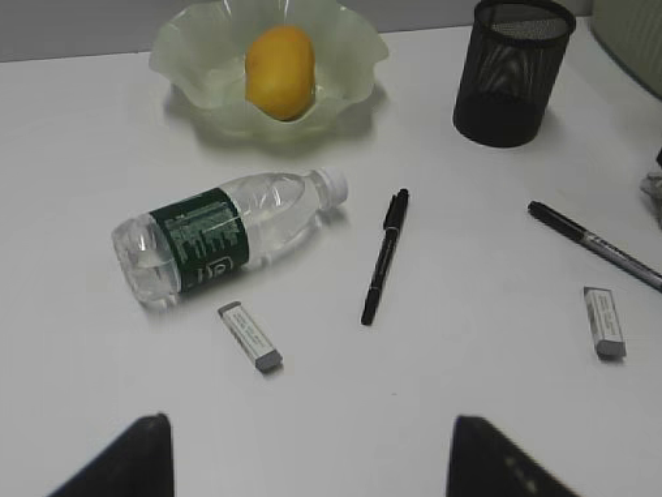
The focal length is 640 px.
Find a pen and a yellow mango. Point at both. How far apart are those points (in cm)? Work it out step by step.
Pen: at (574, 231), depth ≈ 49.3 cm
Yellow mango: at (282, 55), depth ≈ 56.0 cm
Difference in the image plane ≈ 27.5 cm
Depth difference = 56.0 - 49.3 = 6.7 cm
Straight-line distance = sqrt(difference in the image plane^2 + depth difference^2) = sqrt(27.5^2 + 6.7^2) = 28.3 cm
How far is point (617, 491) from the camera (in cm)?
36.4
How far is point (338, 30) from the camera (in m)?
0.625
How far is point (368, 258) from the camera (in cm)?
48.2
